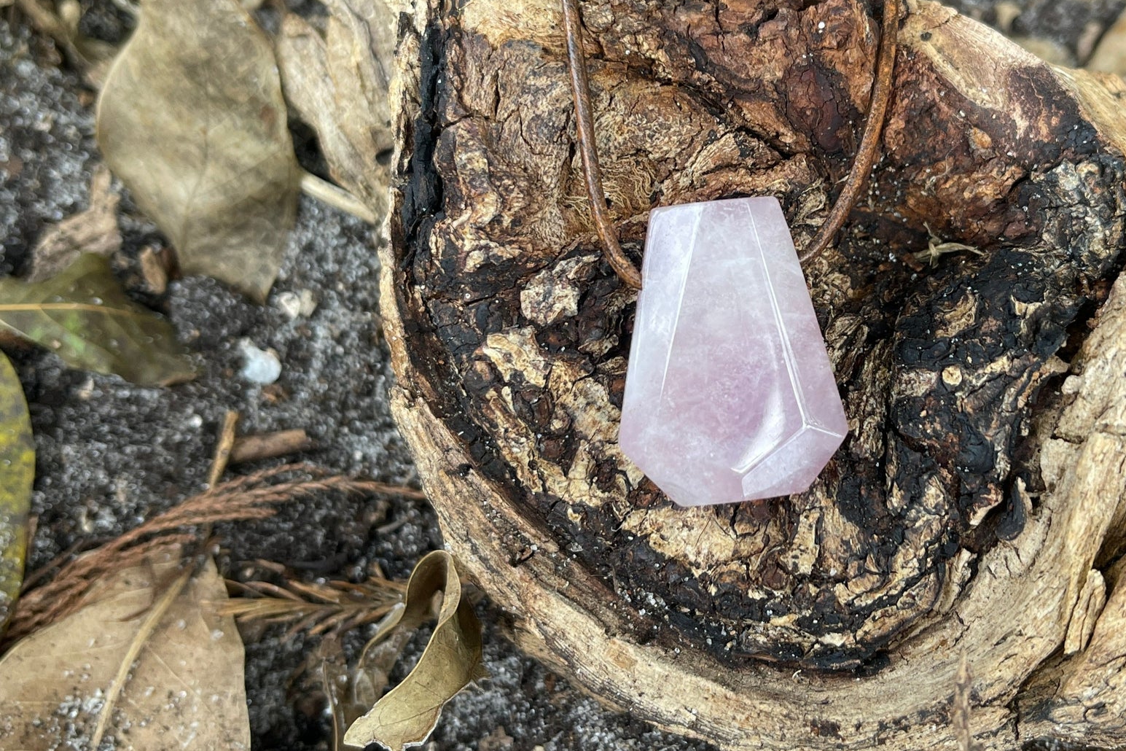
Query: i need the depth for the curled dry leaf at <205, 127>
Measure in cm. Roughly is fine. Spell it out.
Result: twenty-four centimetres
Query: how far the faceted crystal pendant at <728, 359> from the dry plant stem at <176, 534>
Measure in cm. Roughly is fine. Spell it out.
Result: nine centimetres
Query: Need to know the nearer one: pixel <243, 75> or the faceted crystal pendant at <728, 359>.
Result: the faceted crystal pendant at <728, 359>
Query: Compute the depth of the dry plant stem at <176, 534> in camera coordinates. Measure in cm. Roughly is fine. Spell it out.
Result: twenty-three centimetres
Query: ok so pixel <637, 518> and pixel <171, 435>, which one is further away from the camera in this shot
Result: pixel <171, 435>
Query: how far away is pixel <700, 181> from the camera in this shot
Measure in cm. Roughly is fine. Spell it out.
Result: twenty-one centimetres
